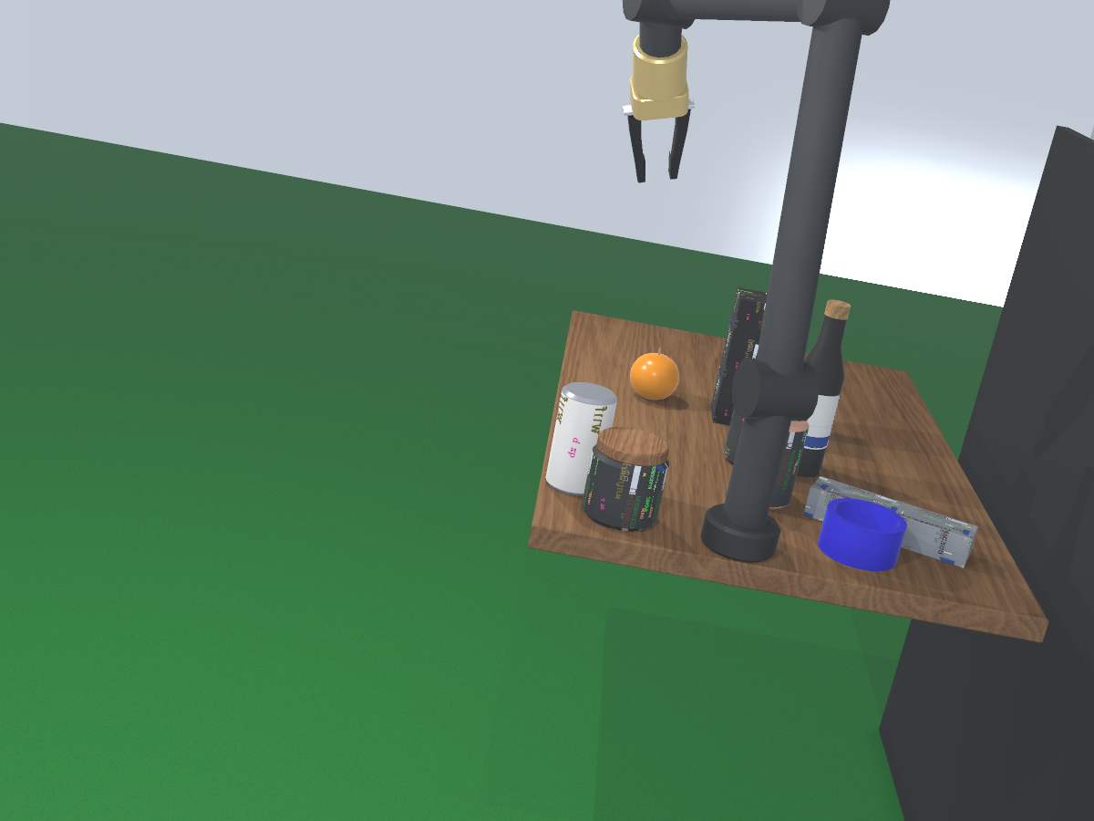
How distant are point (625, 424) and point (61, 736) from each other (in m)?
1.045

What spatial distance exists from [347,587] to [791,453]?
4.439 feet

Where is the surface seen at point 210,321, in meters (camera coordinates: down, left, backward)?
(-0.268, 1.015, -4.193)

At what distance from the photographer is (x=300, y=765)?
7.312ft

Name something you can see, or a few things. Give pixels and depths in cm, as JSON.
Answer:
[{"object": "jar", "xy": [625, 479], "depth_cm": 154.7}, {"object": "box", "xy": [920, 523], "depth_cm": 164.8}]

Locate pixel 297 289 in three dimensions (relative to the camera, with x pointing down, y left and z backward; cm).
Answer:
(-40.4, 83.4, -465.2)

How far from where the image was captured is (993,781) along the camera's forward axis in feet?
6.527

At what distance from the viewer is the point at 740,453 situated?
153.9cm

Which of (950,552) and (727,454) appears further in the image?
(727,454)

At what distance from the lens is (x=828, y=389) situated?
1.790 m

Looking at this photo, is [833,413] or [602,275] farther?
[602,275]

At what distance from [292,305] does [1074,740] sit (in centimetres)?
320.8

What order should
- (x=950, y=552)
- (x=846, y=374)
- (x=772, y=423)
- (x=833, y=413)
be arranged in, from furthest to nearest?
1. (x=846, y=374)
2. (x=833, y=413)
3. (x=950, y=552)
4. (x=772, y=423)

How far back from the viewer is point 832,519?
159.7cm

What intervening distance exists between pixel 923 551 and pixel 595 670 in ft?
3.677

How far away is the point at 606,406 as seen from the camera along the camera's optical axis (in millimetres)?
1609

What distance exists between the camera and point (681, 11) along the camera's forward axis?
1577mm

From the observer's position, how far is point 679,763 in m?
2.416
